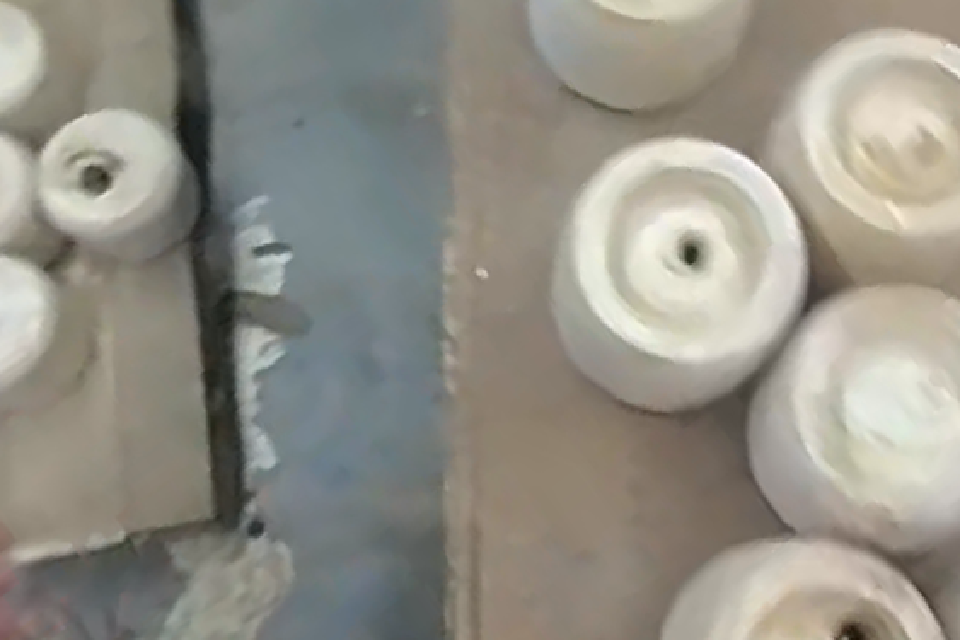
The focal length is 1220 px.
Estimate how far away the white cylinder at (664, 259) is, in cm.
68.8
